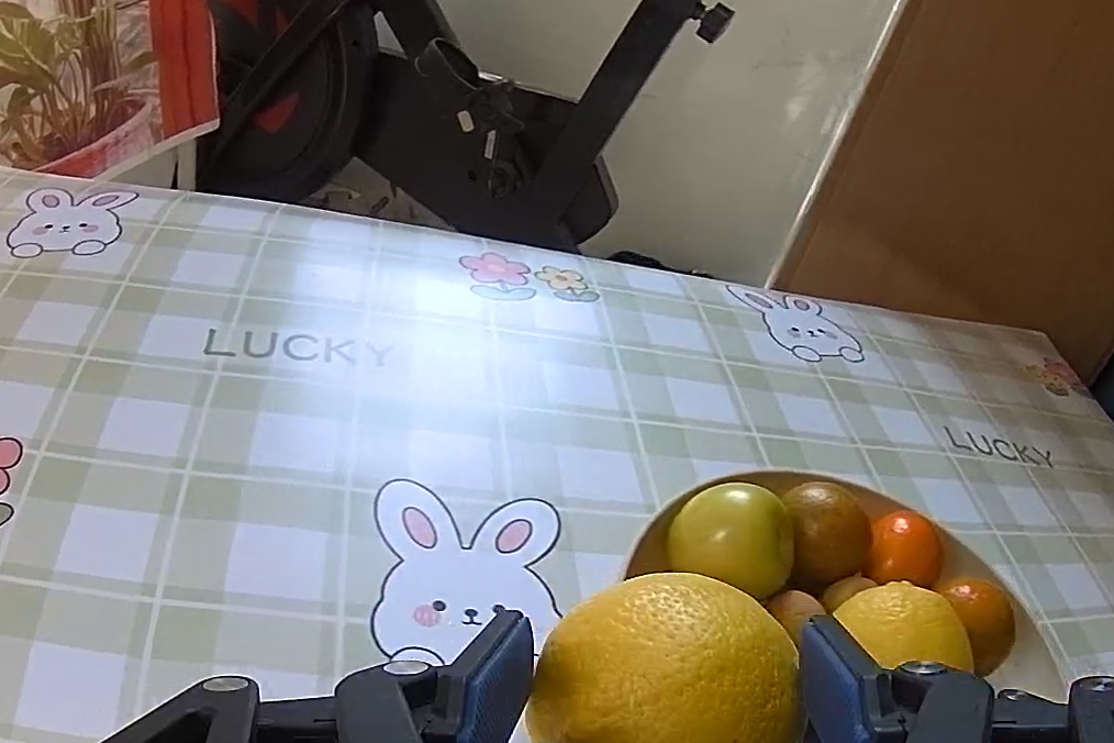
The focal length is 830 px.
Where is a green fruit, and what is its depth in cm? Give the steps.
Pixel: (731, 535)
Endpoints: (677, 513), (792, 554)
Size in the image = √((792 - 677)² + (554 - 513)²) = 122 px
Physical size ≈ 4.3 cm
Distance = focal length × physical size / size in the image = 830 × 4.3 / 122 = 29.3 cm
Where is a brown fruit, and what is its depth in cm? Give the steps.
Pixel: (828, 520)
Endpoints: (821, 482), (836, 580)
Size in the image = √((836 - 821)² + (580 - 482)²) = 99 px
Physical size ≈ 3.8 cm
Distance = focal length × physical size / size in the image = 830 × 3.8 / 99 = 31.9 cm
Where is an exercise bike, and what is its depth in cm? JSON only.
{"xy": [504, 158], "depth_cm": 101.6}
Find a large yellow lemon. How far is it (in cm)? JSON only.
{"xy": [669, 684], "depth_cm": 13.2}
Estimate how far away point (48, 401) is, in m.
0.26
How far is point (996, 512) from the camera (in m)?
0.42
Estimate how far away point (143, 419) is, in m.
0.28
